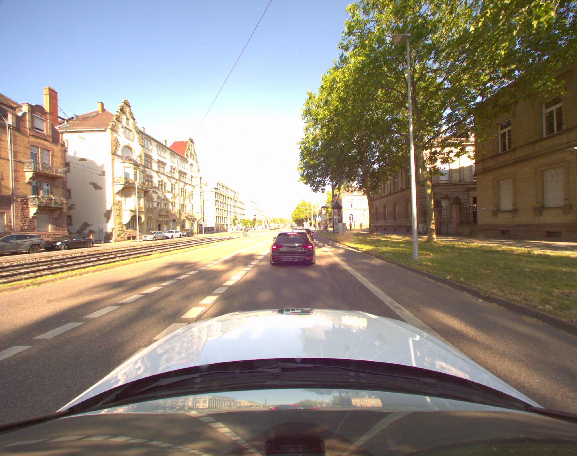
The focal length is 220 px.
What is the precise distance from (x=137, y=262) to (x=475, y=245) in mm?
15993

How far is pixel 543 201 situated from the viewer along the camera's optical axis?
12.2m

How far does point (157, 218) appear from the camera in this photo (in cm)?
4106

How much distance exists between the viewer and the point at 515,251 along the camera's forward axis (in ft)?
28.5

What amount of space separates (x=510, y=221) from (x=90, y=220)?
151ft

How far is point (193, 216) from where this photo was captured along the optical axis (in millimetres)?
54775

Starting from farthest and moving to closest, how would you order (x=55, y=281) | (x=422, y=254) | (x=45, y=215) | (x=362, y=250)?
(x=45, y=215) > (x=362, y=250) > (x=422, y=254) > (x=55, y=281)

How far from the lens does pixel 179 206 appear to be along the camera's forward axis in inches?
1931

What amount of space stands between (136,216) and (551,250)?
40.0 metres

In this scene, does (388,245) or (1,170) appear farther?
(1,170)

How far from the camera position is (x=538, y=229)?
12.4 m

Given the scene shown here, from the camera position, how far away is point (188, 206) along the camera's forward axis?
174ft

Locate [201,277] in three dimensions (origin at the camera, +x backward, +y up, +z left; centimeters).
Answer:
(-675, -158, 286)

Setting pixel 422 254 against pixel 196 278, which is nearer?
pixel 196 278

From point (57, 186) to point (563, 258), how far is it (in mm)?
38431

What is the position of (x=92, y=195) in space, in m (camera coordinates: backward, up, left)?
(-30.72, 4.39, 28.46)

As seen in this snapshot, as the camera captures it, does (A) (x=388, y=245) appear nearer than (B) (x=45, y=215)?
Yes

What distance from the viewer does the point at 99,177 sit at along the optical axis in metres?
30.7

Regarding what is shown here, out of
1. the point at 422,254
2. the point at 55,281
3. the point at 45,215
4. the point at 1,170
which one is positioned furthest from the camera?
the point at 45,215

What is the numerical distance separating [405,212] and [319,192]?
11284 millimetres

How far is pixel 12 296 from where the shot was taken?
16.1ft

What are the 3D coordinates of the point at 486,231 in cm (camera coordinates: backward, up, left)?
(-1573, -35, -1412)

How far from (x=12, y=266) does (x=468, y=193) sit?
35893mm
